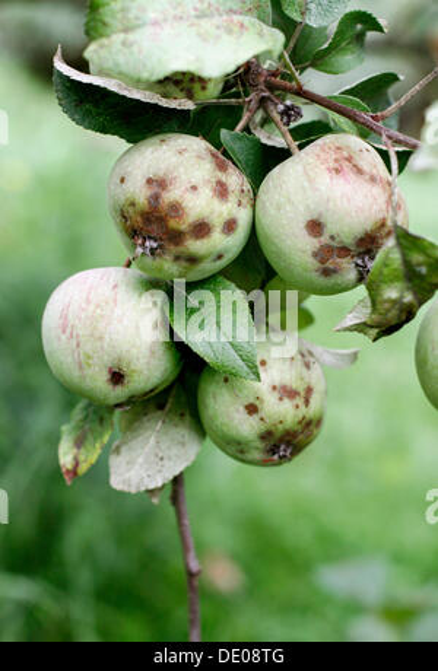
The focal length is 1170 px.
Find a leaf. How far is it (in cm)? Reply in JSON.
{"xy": [133, 108], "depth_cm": 49.3}
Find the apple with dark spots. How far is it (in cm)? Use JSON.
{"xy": [327, 215], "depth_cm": 47.2}
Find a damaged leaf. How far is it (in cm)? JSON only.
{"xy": [155, 444], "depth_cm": 55.4}
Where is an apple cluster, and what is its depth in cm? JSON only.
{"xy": [200, 245], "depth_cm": 47.9}
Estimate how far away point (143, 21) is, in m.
0.44
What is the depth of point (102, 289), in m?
0.52
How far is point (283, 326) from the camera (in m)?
0.56
